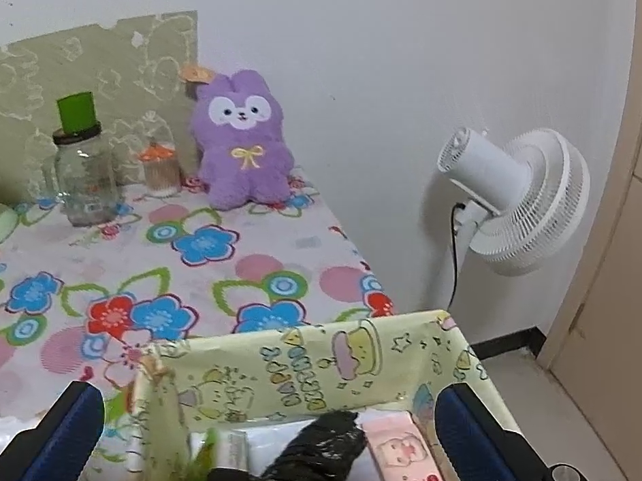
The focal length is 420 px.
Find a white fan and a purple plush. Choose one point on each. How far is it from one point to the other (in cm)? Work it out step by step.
White fan: at (527, 188), depth ≈ 60.8 cm
Purple plush: at (246, 164), depth ≈ 56.5 cm
Offset in the image plane ≈ 47.1 cm
Depth offset = 60.8 - 56.5 = 4.3 cm
Straight-line distance = sqrt(offset in the image plane^2 + depth offset^2) = sqrt(47.1^2 + 4.3^2) = 47.3 cm
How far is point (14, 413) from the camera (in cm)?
30.0
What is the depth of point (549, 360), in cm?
116.0
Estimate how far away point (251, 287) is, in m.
0.441
